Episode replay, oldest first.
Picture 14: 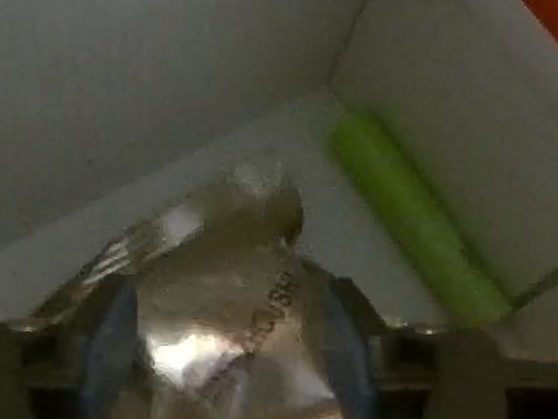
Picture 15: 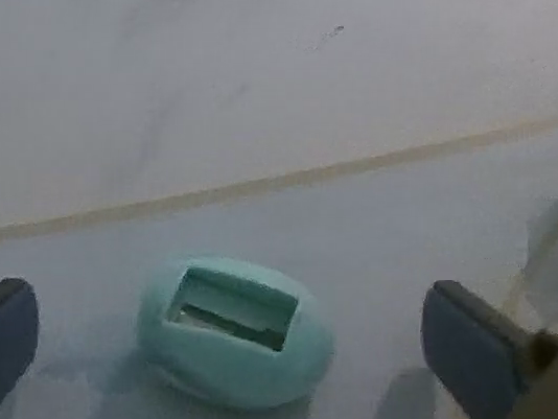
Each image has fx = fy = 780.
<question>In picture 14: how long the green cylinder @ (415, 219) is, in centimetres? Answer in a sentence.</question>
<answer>A ruler laid along the green cylinder @ (415, 219) would read about 8.2 cm.</answer>
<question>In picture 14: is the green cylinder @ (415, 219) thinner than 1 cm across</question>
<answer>No</answer>
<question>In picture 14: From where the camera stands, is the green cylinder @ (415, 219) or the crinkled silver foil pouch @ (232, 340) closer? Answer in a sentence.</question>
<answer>Of the green cylinder @ (415, 219) and the crinkled silver foil pouch @ (232, 340), nearest the camera position is the crinkled silver foil pouch.</answer>
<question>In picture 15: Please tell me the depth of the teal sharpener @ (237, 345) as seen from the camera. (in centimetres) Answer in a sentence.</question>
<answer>The distance from the camera to the teal sharpener @ (237, 345) is 14.3 cm.</answer>
